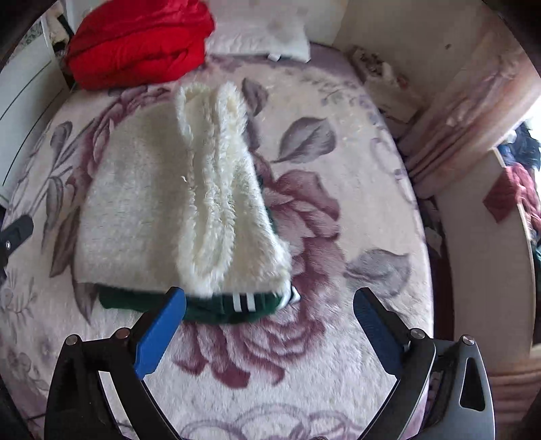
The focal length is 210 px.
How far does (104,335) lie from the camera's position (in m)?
0.35

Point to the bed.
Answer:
(338, 355)
